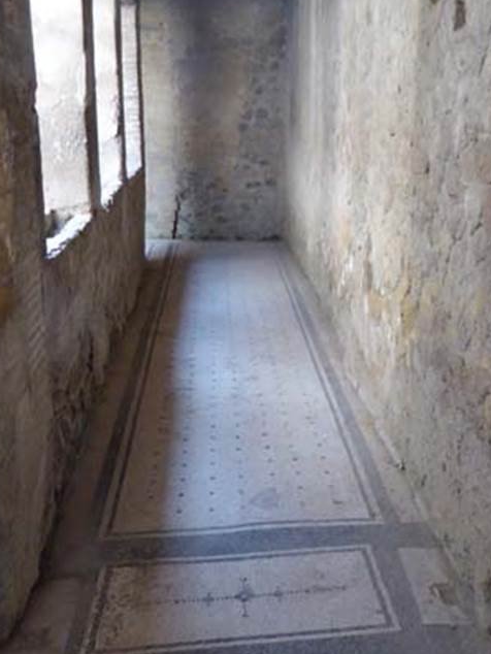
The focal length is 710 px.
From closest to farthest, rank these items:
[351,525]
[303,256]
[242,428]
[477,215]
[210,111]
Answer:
[477,215]
[351,525]
[242,428]
[303,256]
[210,111]

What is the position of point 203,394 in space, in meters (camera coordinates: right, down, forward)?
(-0.21, 0.35, 3.72)

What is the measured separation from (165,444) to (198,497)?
1.56 ft

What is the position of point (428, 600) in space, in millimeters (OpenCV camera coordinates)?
(562, 836, 2187)

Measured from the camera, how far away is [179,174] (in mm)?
7867

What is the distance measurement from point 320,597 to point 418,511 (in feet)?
1.95

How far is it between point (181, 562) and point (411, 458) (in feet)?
3.21

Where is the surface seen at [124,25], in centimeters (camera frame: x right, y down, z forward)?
(-103, -257, 597)

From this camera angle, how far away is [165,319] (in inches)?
198

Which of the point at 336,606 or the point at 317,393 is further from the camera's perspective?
the point at 317,393

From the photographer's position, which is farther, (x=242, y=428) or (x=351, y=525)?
(x=242, y=428)

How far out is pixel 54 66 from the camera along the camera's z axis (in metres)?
3.45

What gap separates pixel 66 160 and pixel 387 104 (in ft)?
5.22

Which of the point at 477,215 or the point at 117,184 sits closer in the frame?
the point at 477,215

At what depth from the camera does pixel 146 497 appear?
2796mm

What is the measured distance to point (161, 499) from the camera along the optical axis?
9.12ft

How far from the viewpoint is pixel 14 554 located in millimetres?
2095

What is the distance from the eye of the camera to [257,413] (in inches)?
138

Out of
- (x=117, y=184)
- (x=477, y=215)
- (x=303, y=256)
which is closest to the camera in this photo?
(x=477, y=215)

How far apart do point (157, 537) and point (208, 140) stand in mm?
5920

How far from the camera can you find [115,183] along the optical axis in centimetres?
492

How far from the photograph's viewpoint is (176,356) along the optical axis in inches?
169

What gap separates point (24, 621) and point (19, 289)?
3.18 feet
